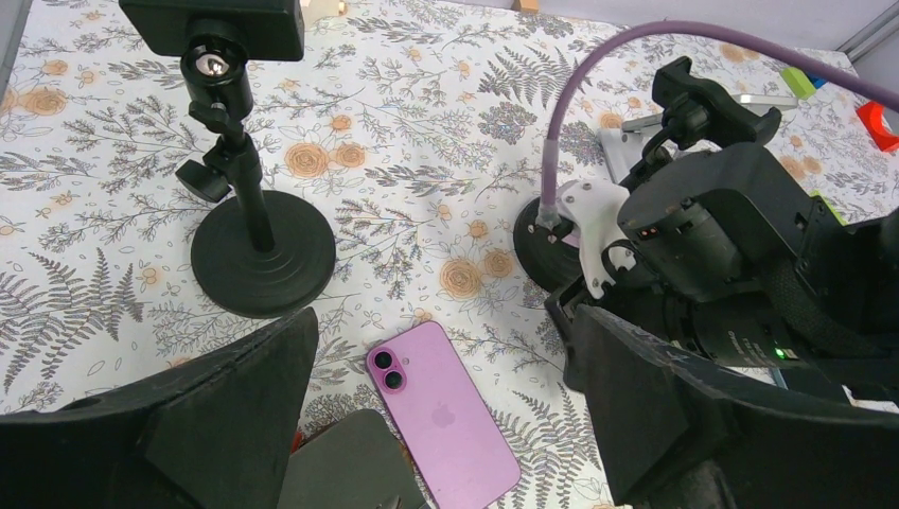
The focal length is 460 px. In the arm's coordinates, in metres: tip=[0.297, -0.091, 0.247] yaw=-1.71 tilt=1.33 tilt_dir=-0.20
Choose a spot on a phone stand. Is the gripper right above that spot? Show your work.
Phone stand: at (263, 249)
Spot straight below the gripper: (375, 411)
Offset right in the picture ~ -0.100 m
Offset up in the picture ~ 0.116 m
Picture right, in the arm's axes = (cos(yaw), sin(yaw)) = (cos(-1.71), sin(-1.71)) = (-0.139, -0.990)
Picture up, in the arm's axes = (-sin(yaw), cos(yaw)) = (0.990, -0.139)
Move = offset right * picture right + offset up * picture up = -0.100 * (-0.139, -0.990) + 0.116 * (0.990, -0.139) = (0.129, 0.083) m
New position = tip + move = (0.297, -0.091) + (0.129, 0.083) = (0.426, -0.008) m
Length of the move = sqrt(0.129**2 + 0.083**2) = 0.153 m
Lined up (within 0.02 m)? 0.153 >= 0.02, so no
